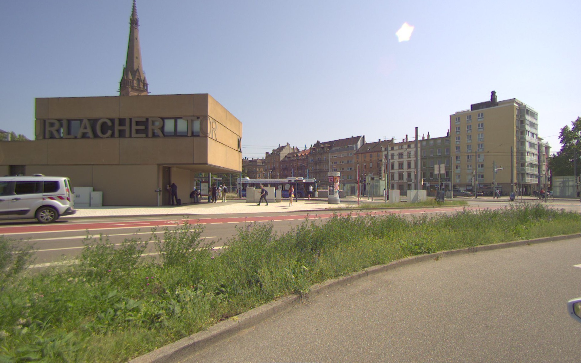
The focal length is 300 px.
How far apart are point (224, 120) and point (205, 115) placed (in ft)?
14.2

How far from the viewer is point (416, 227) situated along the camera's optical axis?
24.3 ft

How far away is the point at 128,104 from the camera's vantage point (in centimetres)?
2087

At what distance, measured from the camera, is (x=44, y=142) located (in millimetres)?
21345

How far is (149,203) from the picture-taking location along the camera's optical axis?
20456mm

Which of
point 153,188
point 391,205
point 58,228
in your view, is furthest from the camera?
point 391,205

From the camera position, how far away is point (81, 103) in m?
21.1

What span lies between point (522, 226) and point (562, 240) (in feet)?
3.06

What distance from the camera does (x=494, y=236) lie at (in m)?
7.64

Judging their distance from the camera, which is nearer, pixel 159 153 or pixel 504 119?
pixel 159 153

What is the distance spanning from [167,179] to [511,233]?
2109cm

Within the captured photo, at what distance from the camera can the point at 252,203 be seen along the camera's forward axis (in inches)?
966

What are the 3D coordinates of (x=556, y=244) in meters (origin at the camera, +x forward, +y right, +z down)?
(7.68, 6.80, 1.51)

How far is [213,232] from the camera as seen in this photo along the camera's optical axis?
31.2 feet

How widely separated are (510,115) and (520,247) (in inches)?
3432

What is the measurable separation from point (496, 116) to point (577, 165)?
2216cm

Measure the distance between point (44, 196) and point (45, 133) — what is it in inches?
527

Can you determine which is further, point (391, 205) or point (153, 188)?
point (391, 205)

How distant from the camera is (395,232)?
706cm

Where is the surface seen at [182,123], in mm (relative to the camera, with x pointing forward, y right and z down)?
(20876, -7762, -4052)

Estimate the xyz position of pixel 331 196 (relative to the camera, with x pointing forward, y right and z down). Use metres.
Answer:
(27.17, 3.52, 1.10)

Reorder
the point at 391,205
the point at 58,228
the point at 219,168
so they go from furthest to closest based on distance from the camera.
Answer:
the point at 219,168
the point at 391,205
the point at 58,228

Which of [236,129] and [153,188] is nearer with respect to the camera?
[153,188]
